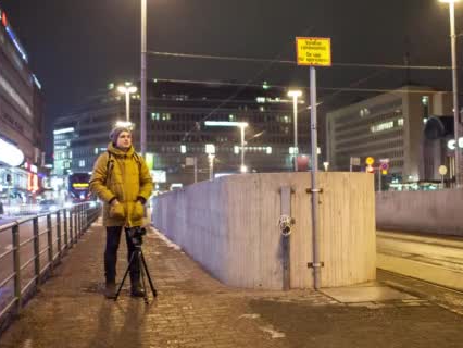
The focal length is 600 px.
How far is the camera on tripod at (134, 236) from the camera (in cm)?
747.3
